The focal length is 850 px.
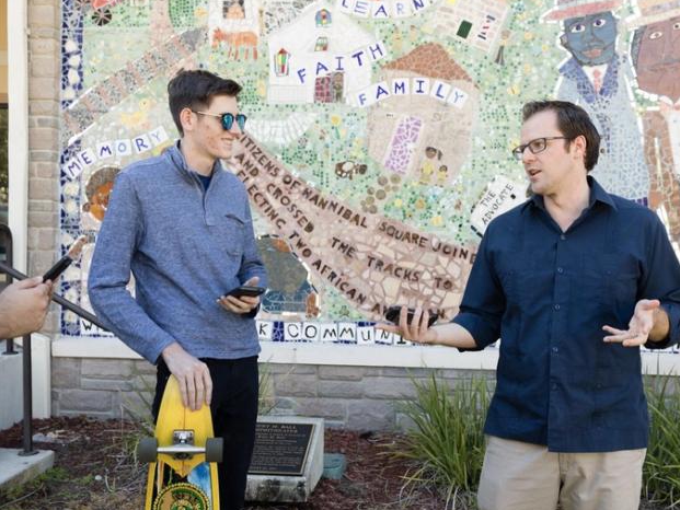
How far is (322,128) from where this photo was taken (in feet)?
20.9

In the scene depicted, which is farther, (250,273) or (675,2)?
(675,2)

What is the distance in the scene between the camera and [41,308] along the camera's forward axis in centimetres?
222

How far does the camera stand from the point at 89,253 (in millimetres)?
6586

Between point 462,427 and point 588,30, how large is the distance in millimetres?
2989

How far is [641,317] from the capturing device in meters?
2.77

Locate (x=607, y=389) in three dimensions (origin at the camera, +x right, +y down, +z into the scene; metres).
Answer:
(0.93, 0.47, 2.95)

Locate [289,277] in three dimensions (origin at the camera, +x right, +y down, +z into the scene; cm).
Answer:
(-38, 17, 641)

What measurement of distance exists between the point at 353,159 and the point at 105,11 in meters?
2.23

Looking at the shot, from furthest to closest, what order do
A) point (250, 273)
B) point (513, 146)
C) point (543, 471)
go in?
point (513, 146) > point (250, 273) > point (543, 471)

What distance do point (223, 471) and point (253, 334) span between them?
0.54 metres

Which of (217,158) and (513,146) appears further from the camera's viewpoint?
(513,146)

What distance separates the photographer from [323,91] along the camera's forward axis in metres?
6.37

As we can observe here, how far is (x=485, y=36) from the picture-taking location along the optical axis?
6.20m

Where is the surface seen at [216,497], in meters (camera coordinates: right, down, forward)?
(-0.44, 0.86, 3.03)

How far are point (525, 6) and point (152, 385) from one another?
153 inches

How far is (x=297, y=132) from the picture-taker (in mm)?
6384

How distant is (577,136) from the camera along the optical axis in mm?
3098

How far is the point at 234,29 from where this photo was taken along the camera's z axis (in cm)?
645

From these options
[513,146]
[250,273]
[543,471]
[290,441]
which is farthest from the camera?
[513,146]

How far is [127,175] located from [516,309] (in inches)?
60.9

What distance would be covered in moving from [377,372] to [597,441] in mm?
3403

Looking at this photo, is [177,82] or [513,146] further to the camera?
[513,146]
